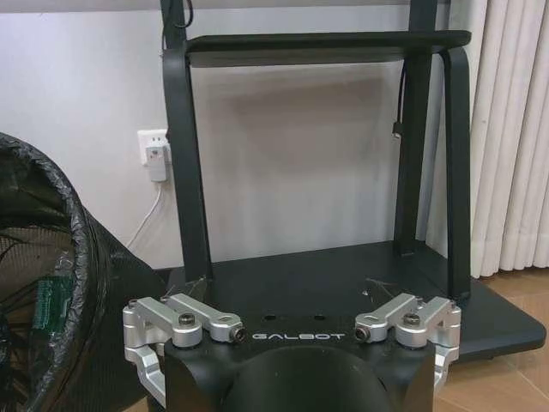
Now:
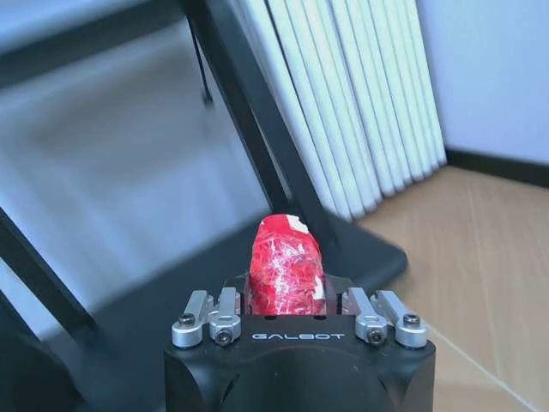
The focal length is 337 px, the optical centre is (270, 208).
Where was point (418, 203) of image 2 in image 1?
[535, 291]
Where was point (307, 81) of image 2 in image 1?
[481, 147]
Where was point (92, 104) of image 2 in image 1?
[290, 101]
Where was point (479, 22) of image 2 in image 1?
out of view
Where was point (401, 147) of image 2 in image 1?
[534, 234]
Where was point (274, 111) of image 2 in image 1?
[465, 163]
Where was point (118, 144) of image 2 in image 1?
[293, 140]
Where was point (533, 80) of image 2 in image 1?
out of view
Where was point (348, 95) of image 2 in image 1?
[509, 171]
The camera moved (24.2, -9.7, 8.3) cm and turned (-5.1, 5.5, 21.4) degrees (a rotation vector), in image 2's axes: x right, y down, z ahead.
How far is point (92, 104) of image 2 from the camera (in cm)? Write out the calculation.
In image 1: (290, 101)
Lens distortion: small
With the camera's turn undone = (290, 101) rotated by (5.1, -5.5, -21.4) degrees = (211, 73)
Disparity in x = 211 - 92 = 119 px
Pixels from centre = 211 - 270 = -59 px
Depth = (focal length × move right - pixels from centre × move ahead) / disparity = (337 × 24.2 - (-59) × 8.3) / 119 = (8155.4 - (-489.7)) / 119 = 8645.1 / 119 = 72.6 cm
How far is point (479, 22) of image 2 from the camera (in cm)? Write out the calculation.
In image 1: out of view, so can't triangulate
Depth ≈ 67.7 cm
